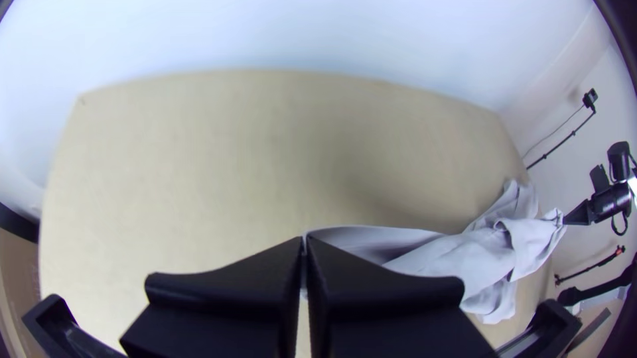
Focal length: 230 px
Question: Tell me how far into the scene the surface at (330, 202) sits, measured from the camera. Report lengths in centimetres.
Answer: 26.8 cm

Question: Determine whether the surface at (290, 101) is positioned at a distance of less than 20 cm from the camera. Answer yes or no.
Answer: No

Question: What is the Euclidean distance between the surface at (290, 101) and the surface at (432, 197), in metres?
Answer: 0.261 m

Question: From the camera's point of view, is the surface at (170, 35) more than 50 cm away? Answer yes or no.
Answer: No

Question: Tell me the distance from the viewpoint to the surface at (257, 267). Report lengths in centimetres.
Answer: 6.0 cm

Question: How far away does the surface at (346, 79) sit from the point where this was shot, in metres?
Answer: 0.386 m

